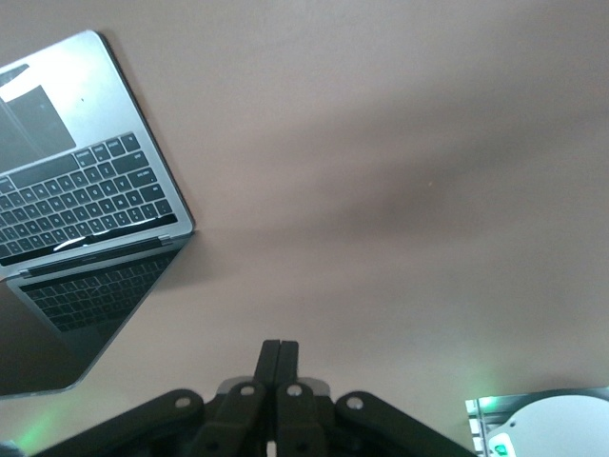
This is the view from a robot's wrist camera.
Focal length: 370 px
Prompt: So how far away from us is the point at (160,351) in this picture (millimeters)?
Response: 523mm.

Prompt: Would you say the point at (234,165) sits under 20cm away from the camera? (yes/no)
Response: No.

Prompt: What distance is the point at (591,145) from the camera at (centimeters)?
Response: 32.1cm.

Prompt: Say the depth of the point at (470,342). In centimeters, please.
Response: 44.0cm.

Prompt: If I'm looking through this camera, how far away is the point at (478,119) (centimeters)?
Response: 32.5cm.

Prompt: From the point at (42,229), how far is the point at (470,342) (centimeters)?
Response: 53.5cm.

